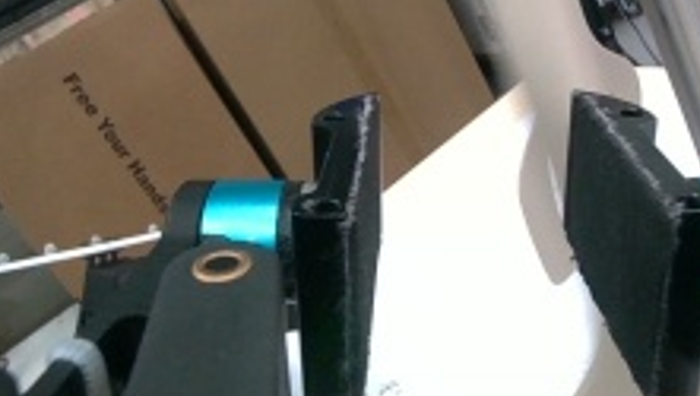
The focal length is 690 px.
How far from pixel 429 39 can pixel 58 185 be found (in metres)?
1.164

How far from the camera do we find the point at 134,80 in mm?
1950

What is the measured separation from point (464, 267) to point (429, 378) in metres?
0.105

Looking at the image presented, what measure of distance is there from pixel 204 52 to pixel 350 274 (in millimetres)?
1988

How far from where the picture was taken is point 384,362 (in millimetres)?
482

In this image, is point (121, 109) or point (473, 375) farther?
point (121, 109)

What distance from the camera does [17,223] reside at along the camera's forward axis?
6.419ft

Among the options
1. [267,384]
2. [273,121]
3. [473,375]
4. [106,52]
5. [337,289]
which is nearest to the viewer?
[267,384]

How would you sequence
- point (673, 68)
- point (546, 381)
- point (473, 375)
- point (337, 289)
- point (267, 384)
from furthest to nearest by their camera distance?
point (473, 375), point (546, 381), point (673, 68), point (337, 289), point (267, 384)

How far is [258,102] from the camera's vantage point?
2030mm

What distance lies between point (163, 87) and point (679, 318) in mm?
2000

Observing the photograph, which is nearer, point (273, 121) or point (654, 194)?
point (654, 194)

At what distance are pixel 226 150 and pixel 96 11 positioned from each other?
52.3cm

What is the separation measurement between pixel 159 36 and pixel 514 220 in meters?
1.624

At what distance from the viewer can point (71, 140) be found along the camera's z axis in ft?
6.376

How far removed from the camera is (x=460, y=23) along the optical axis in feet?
7.114

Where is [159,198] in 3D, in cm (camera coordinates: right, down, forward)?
(-54.2, -0.5, 203.6)

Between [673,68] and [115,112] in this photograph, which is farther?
[115,112]

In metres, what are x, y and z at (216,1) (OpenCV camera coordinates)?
(-0.373, -0.557, 1.928)

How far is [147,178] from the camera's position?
201.4cm

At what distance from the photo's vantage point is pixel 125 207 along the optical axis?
2016 millimetres

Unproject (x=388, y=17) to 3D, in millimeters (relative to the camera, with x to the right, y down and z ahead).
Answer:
(119, -561, 2087)

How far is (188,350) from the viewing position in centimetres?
6.2
